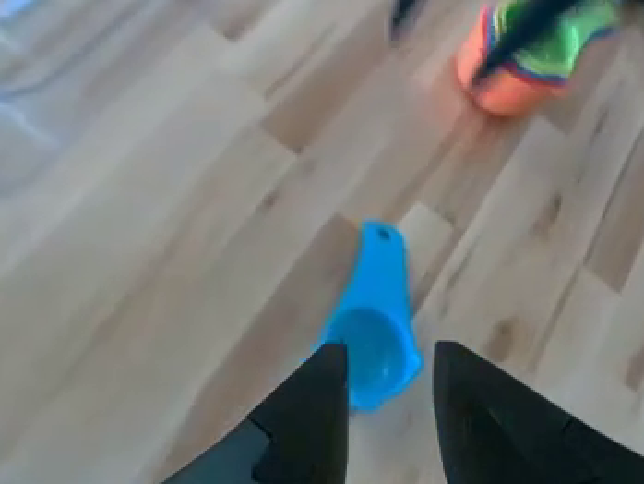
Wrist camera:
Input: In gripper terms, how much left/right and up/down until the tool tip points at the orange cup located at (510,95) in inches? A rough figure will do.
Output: right 5, up 1
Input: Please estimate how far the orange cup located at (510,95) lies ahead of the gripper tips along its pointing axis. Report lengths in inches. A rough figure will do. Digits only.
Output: 15
